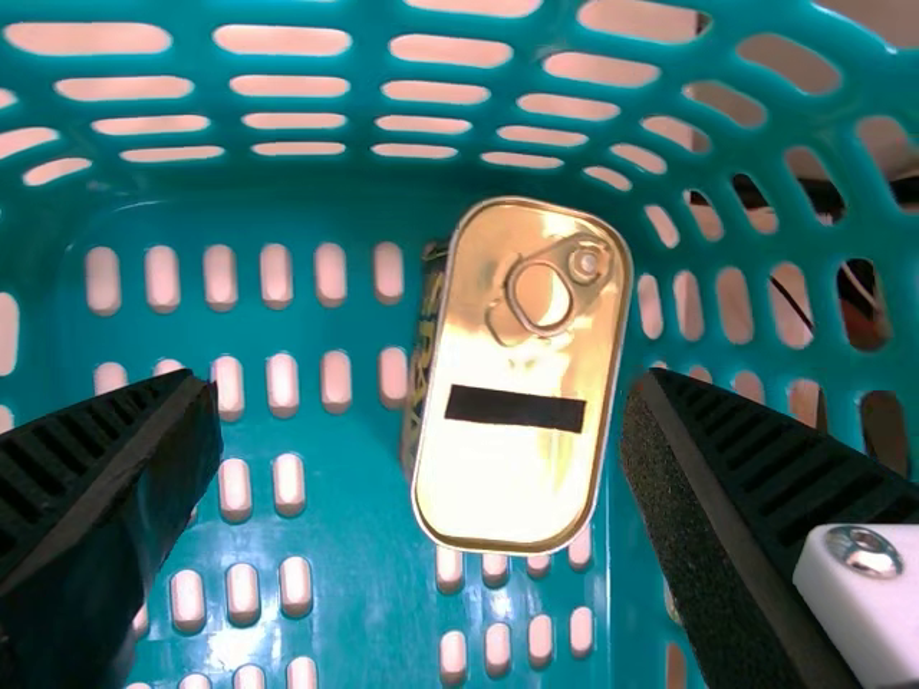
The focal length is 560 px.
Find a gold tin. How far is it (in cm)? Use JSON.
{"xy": [524, 302], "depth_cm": 15.8}
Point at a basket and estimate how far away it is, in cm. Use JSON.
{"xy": [234, 236], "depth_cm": 18.2}
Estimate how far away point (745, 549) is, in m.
0.071
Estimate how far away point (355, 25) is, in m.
0.102
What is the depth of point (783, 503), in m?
0.078
